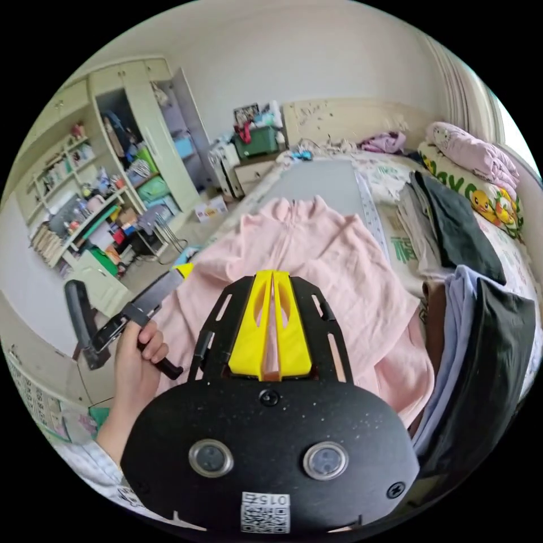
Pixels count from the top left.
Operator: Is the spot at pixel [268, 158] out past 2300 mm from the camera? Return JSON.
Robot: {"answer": false}
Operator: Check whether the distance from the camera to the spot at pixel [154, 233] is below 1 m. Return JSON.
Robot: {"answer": false}
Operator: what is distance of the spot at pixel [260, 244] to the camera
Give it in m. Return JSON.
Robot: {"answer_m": 0.527}
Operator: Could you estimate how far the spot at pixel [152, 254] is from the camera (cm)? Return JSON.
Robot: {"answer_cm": 176.8}
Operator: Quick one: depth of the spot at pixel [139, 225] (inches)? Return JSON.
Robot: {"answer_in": 48.8}
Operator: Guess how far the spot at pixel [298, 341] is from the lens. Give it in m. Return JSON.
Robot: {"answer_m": 0.069}
